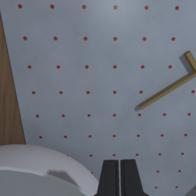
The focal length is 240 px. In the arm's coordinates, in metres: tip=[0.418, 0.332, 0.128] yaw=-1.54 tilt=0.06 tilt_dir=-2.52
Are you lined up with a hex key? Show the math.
Hex key: pixel (177, 83)
Where the gripper would land: (114, 94)
Error right in the image: about 0.056 m
Error up in the image: about 0.011 m
Image right, in the arm's axes = (cos(yaw), sin(yaw)) = (cos(-1.54), sin(-1.54)) = (0.031, -1.000)
Image up, in the arm's axes = (-sin(yaw), cos(yaw)) = (1.000, 0.031)
Move = error right * image right + error up * image up = 0.056 * (0.031, -1.000) + 0.011 * (1.000, 0.031) = (0.013, -0.056) m
Target = tip + move = (0.418, 0.332) + (0.013, -0.056) = (0.431, 0.276) m
Distance to move = sqrt(0.013^2 + (-0.056)^2) = 0.057 m
Lined up (within 0.02 m)? 0.057 >= 0.02, so no
